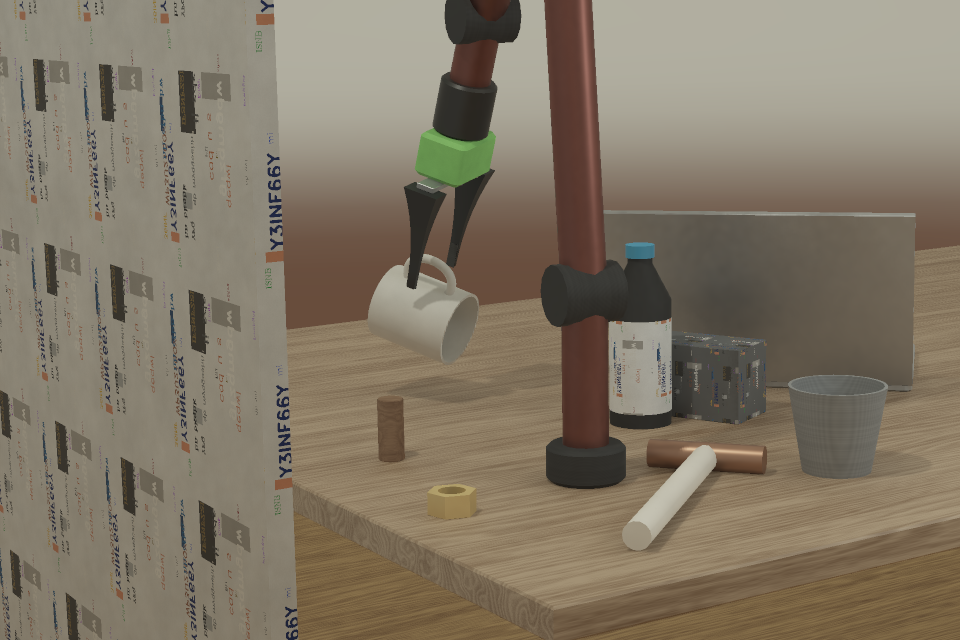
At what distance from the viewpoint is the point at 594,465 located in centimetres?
171.6

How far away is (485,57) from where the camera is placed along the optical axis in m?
1.938

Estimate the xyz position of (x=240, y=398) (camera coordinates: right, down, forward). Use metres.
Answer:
(-0.161, 0.053, 1.267)

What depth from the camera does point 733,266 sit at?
2.066 meters

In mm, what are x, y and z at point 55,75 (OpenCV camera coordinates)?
(-340, -196, 1510)

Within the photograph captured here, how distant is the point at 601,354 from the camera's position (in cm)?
171.9

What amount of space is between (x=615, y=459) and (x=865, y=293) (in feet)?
1.519

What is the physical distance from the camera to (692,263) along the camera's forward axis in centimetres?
207.5

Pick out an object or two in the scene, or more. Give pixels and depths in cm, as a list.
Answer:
- laptop (788, 285): 206.2 cm
- nut (452, 501): 163.4 cm

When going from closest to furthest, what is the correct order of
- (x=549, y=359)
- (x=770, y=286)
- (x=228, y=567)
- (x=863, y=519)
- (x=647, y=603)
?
(x=228, y=567) → (x=647, y=603) → (x=863, y=519) → (x=770, y=286) → (x=549, y=359)

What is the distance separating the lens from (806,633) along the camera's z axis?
4.002 m

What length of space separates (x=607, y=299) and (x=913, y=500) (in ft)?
1.062

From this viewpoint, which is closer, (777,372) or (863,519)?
(863,519)

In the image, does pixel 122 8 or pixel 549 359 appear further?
pixel 549 359

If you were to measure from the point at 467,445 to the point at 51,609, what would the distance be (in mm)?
448

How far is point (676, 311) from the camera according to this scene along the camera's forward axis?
83.00 inches

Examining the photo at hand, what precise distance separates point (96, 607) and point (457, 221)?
68.3cm

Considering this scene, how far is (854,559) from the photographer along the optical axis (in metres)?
1.559
